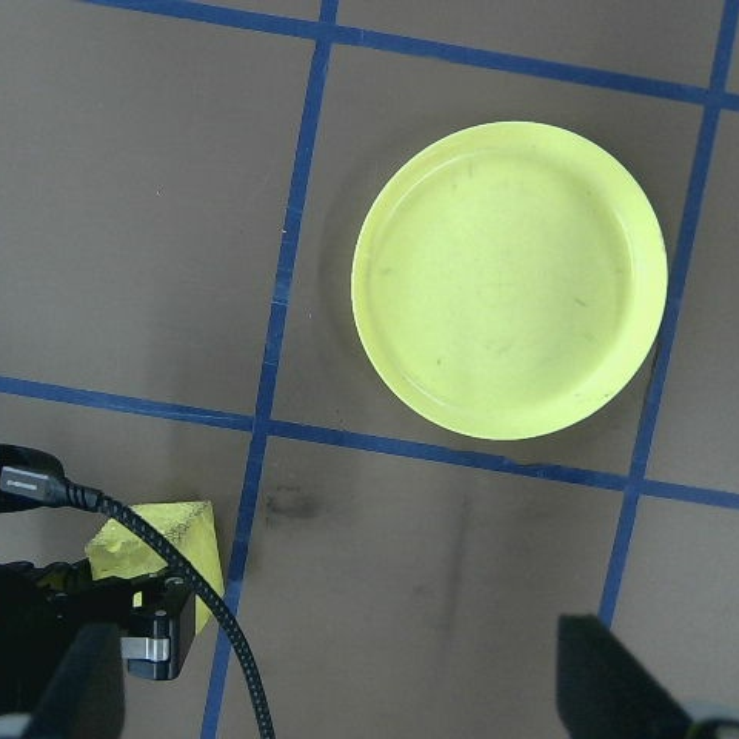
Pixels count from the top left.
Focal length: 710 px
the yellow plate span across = 18 cm
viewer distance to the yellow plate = 43 cm
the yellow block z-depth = 40 cm
